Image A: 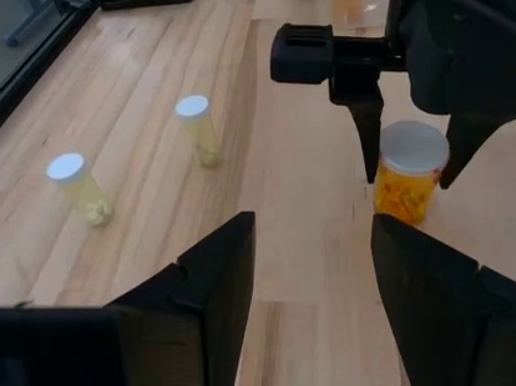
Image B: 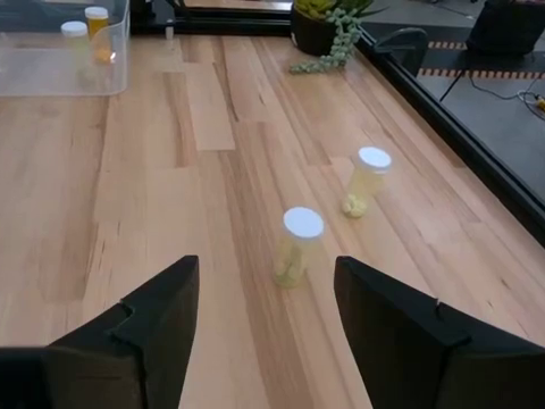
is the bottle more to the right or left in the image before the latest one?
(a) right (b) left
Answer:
(b)
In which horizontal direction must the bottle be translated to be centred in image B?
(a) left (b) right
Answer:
(a)
